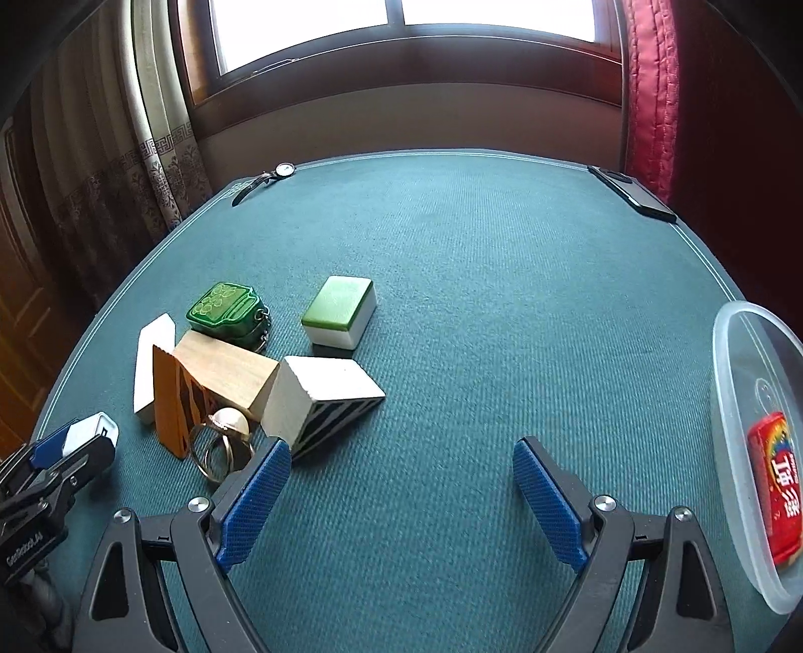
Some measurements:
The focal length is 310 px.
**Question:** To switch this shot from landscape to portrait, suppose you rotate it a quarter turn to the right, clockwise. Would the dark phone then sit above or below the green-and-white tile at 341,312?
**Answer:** below

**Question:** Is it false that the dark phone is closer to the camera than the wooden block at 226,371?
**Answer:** yes

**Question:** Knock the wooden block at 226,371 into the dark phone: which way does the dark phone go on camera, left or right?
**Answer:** right

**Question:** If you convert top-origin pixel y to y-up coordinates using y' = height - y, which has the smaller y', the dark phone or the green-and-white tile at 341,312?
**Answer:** the green-and-white tile

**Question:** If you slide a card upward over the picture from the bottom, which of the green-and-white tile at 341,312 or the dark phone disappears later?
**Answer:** the dark phone

